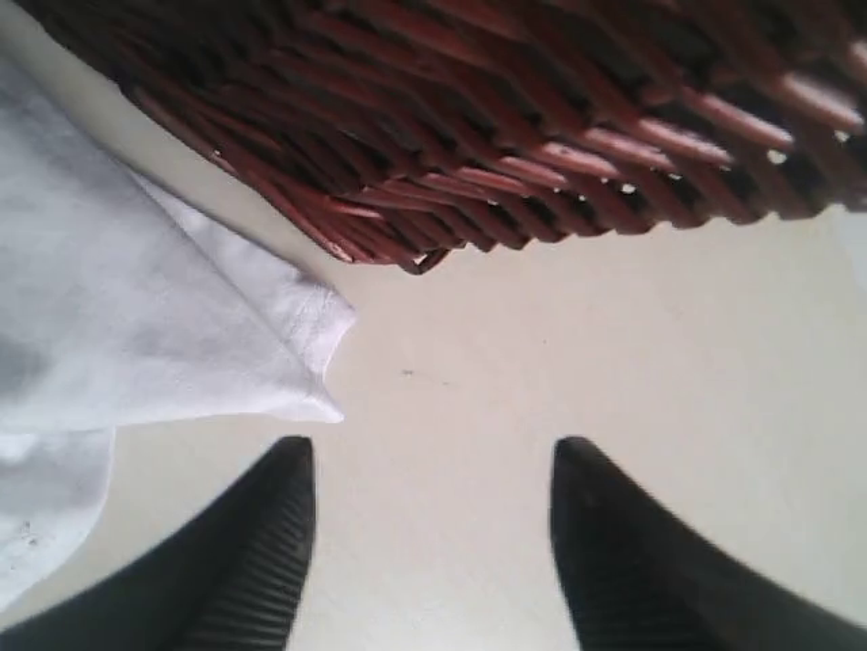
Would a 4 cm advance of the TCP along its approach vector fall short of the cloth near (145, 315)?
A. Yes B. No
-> A.
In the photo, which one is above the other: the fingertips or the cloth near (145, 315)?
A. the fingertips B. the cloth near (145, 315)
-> B.
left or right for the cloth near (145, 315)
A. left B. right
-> A.
